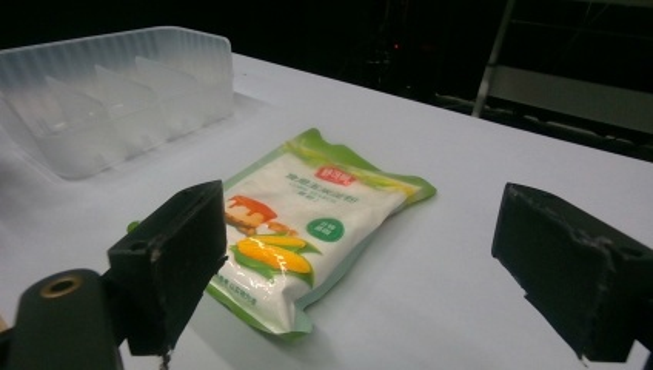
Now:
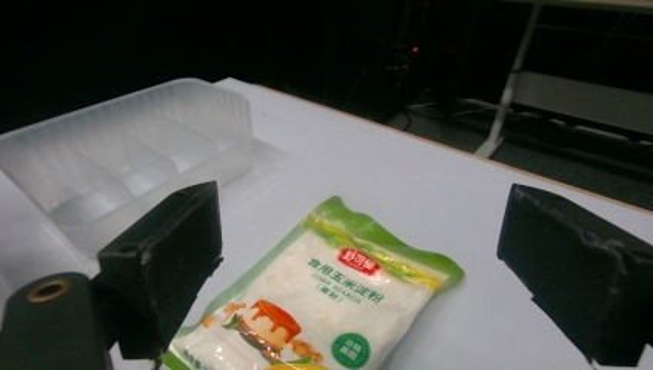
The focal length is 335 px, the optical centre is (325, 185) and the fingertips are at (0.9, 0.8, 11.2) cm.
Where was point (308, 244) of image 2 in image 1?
[287, 163]
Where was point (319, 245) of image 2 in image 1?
[297, 165]
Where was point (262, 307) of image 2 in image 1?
[239, 200]
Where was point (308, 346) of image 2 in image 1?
[284, 226]
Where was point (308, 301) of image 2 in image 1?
[285, 199]
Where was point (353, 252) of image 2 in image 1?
[330, 169]
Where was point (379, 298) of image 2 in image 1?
[354, 200]
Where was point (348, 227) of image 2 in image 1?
[326, 153]
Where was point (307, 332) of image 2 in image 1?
[283, 217]
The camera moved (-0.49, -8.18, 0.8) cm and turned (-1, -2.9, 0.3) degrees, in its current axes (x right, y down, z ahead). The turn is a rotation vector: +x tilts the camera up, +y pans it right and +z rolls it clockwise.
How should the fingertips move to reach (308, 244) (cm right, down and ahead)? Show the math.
Match in image 1: (287, 163)
Lens distortion: small
Without the rotation = (287, 163) rotated by (1, 2.9, -0.3) degrees = (304, 157)
Shift in y = 157 - 244 = -87 px
Pixels from centre = 157 - 185 = -28 px
Depth = (focal length · move down - pixels from centre · move ahead) / shift = (335 · (-8.18) - (-28) · 0.8) / (-87) = (-2740.3 - (-22.4)) / (-87) = -2717.9 / (-87) = 31.2 cm
Right of the camera = (x - centre x) · depth / focal length = (308 - 325) · 31.2 / 335 = -1.6 cm
Down from the camera = (y - centre y) · depth / focal length = (244 - 185) · 31.2 / 335 = 5.5 cm
From the fingertips = (right, down, depth) - fingertips = (-1.6, 5.5, 31.2) - (0.9, 0.8, 11.2) = (-2.5, 4.7, 20.0) cm
If I closed now, would that point be between the fingertips? no
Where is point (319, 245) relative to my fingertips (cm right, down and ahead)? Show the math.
Match in image 1: (297, 165)
Lens distortion: small
Without the rotation = (297, 165) rotated by (1, 2.9, -0.3) degrees = (314, 159)
Shift in y = 159 - 245 = -86 px
Pixels from centre = 159 - 185 = -26 px
Depth = (focal length · move down - pixels from centre · move ahead) / shift = (335 · (-8.18) - (-26) · 0.8) / (-86) = (-2740.3 - (-20.8)) / (-86) = -2719.5 / (-86) = 31.6 cm
Right of the camera = (x - centre x) · depth / focal length = (319 - 325) · 31.6 / 335 = -0.6 cm
Down from the camera = (y - centre y) · depth / focal length = (245 - 185) · 31.6 / 335 = 5.7 cm
From the fingertips = (right, down, depth) - fingertips = (-0.6, 5.7, 31.6) - (0.9, 0.8, 11.2) = (-1.5, 4.9, 20.4) cm
If I closed now, would that point be between the fingertips? no
